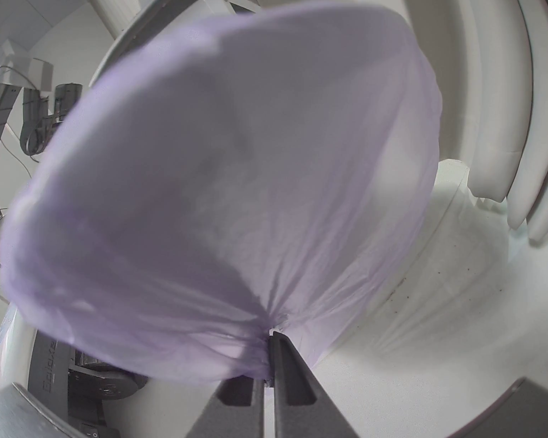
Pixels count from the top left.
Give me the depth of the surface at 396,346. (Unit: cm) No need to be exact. 15 cm
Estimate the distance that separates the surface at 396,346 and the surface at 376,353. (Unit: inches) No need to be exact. 1 in
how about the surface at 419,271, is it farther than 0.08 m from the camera yes
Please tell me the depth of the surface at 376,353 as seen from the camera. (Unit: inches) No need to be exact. 6 in
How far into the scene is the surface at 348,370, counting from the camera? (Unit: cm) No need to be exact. 15 cm
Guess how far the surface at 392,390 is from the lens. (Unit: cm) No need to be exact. 12 cm
